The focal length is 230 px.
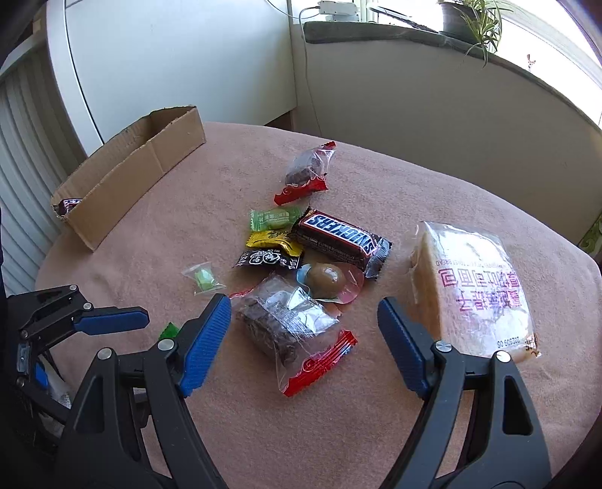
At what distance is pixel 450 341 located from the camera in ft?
0.308

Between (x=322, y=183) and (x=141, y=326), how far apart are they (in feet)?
0.587

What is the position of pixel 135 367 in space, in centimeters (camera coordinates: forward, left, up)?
(5.6, 5.9, -4.6)

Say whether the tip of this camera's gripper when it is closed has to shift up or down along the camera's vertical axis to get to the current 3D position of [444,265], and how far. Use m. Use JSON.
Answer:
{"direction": "up", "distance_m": 0.020}

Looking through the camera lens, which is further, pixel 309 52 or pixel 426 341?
pixel 309 52

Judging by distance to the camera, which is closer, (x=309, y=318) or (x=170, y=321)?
(x=309, y=318)

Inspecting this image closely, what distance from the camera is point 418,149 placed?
0.577 meters

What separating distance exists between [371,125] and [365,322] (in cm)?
63.1

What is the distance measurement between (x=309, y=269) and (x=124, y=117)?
444 millimetres

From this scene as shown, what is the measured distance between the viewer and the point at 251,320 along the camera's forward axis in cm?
12.4

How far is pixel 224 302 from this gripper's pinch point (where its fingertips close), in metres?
0.046

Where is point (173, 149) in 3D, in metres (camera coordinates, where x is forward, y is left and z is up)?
(0.275, 0.184, 0.125)

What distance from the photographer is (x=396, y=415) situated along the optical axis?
0.098 m

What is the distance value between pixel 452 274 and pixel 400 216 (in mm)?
96

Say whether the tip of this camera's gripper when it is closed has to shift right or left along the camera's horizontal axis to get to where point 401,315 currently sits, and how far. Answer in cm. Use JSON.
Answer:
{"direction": "right", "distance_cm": 4.1}

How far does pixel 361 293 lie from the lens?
157 mm

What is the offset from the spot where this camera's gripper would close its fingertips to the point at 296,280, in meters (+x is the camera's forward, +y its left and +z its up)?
(0.023, 0.005, 0.009)

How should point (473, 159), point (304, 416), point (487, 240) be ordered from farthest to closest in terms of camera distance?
point (473, 159)
point (487, 240)
point (304, 416)

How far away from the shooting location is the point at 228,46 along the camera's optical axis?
39.8 cm

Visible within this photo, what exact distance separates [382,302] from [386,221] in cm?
10.9

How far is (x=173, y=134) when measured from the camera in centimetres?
26.2

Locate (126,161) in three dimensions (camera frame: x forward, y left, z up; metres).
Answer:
(0.208, 0.212, 0.092)

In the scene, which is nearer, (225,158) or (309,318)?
(309,318)

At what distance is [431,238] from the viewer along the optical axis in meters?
0.135

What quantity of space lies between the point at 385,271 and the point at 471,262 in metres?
0.066

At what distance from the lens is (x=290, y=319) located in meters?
0.122

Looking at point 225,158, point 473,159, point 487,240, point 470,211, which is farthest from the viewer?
point 473,159
